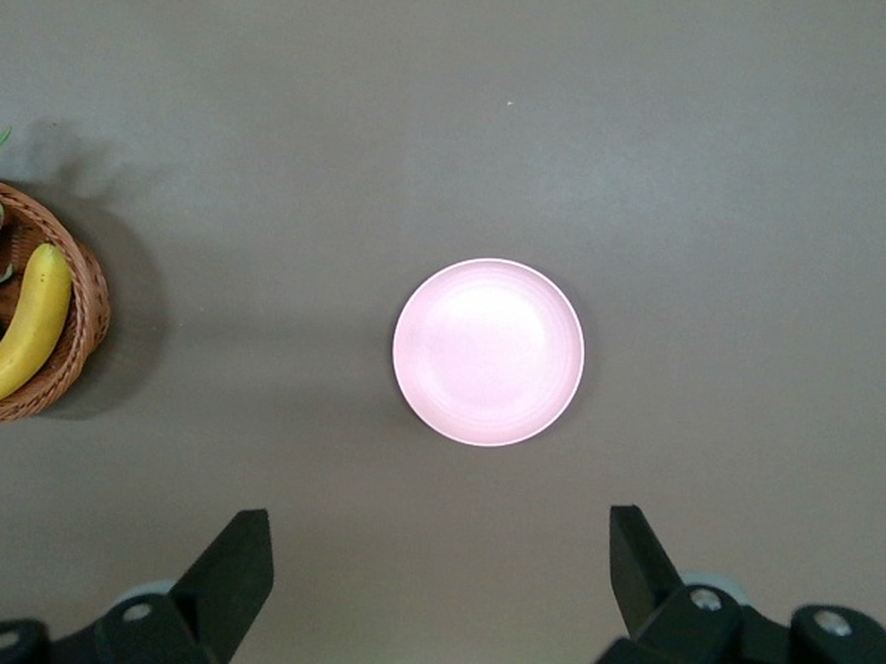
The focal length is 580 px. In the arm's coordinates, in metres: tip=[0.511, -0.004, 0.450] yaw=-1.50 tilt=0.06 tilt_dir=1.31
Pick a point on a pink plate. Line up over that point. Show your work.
Pink plate: at (489, 352)
Going straight down, the gripper lands at: (488, 326)
Offset right in the image ≈ 0.001 m
Offset up in the image ≈ -0.028 m
Image right, in the arm's axes = (cos(yaw), sin(yaw)) = (cos(-1.50), sin(-1.50)) = (0.071, -0.997)
Image up, in the arm's axes = (-sin(yaw), cos(yaw)) = (0.997, 0.071)
Move = offset right × image right + offset up × image up = 0.001 × (0.071, -0.997) + (-0.028) × (0.997, 0.071) = (-0.028, -0.003) m
Target = tip + move = (0.511, -0.004) + (-0.028, -0.003) = (0.483, -0.007) m
Length of the move = √((-0.028)² + (-0.003)²) = 0.028 m
Lined up before moving (within 0.02 m)? 0.028 ≥ 0.02, so no
